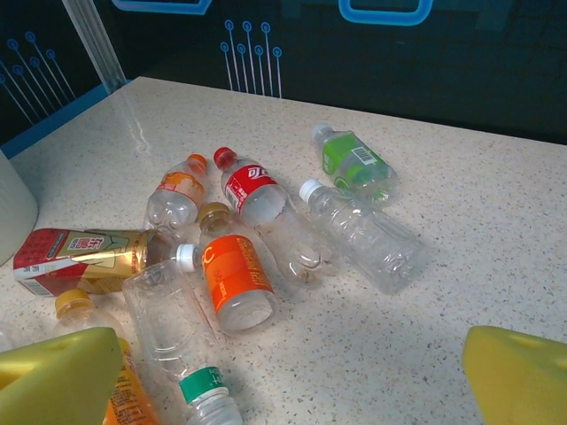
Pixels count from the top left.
Q1. Is the breadth of the green bottle located at [354, 163] smaller than 4in?
A1. Yep

Q2. Distance, the orange bottle located at [235, 279] to the red-and-gold bottle located at [84, 257]? Roughly is fine. Answer in a sentence.
A2. As the crow flies, the orange bottle located at [235, 279] to the red-and-gold bottle located at [84, 257] is 6in.

Q3. Please determine how far apart the red bottle located at [258, 189] and the white-capped bottle located at [368, 234] are. Roughly is fine. Answer in a sentence.
A3. Taking depth into account, the red bottle located at [258, 189] and the white-capped bottle located at [368, 234] are 5in apart.

Q4. Estimate the distance from the camera to the red bottle located at [258, 189]. Roughly is fine. Answer in a sentence.
A4. From the lens, the red bottle located at [258, 189] is about 16in away.

Q5. Work out how far the green-capped bottle located at [178, 332] is from the camera's viewpoint. Roughly is fine. Answer in a sentence.
A5. The distance from the camera to the green-capped bottle located at [178, 332] is 11in.

Q6. Estimate the camera's range to the red-and-gold bottle located at [84, 257]. Roughly is fine. Answer in a sentence.
A6. The distance between the camera and the red-and-gold bottle located at [84, 257] comes out to 14in.

Q7. Who is nearer to the camera, the orange bottle located at [235, 279] or the green bottle located at [354, 163]? Answer in a sentence.
A7. In the depth comparison of the orange bottle located at [235, 279] and the green bottle located at [354, 163], the closer one is the orange bottle.

